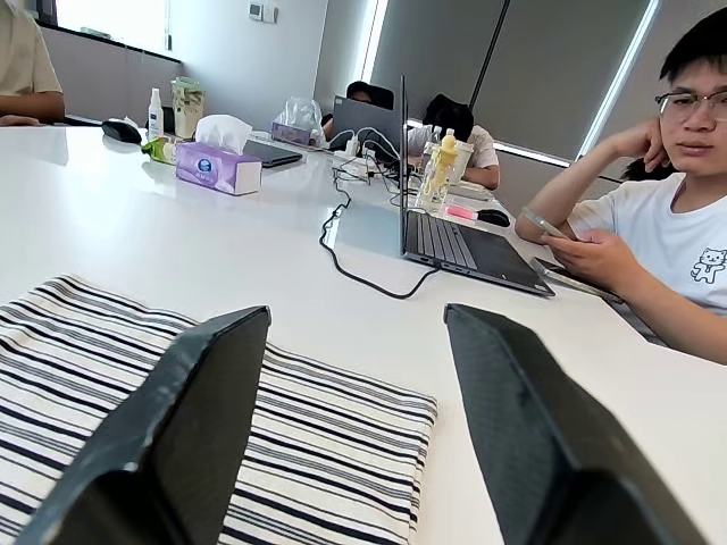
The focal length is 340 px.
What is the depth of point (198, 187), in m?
0.60
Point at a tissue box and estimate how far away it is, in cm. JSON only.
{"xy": [216, 169], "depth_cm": 60.7}
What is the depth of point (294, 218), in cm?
58.6
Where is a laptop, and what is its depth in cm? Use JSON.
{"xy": [445, 244], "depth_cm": 63.1}
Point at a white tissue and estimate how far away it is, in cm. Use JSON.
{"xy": [225, 133], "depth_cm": 62.1}
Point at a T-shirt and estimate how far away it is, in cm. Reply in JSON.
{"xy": [26, 68], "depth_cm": 106.0}
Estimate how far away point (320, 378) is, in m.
0.26
